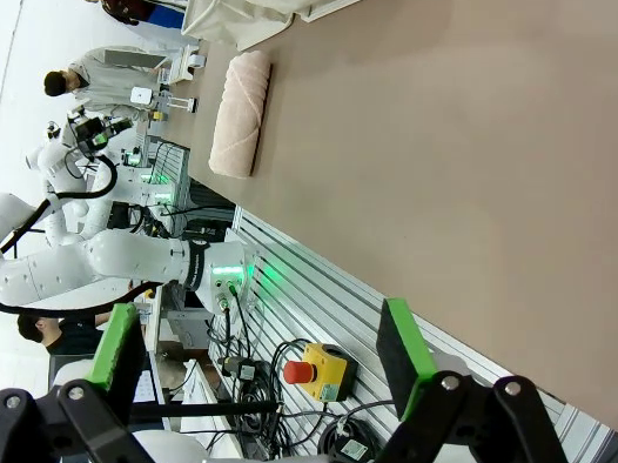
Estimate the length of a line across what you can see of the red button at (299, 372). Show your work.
True span ≈ 5.1 cm
Edge pixels: (283, 372), (316, 372)
Span in pixels = 316 − 283 = 33 px
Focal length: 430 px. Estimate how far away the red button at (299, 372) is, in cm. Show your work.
Distance from the camera = focal length × true span ÷ span in pixels = 430 × 5.1 ÷ 33 = 66.5 cm
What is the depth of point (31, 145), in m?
4.50
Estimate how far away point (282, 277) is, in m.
0.89
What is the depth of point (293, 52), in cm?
63.9
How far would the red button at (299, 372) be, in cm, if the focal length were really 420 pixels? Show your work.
Distance from the camera = focal length × true span ÷ span in pixels = 420 × 5.1 ÷ 33 = 64.9 cm
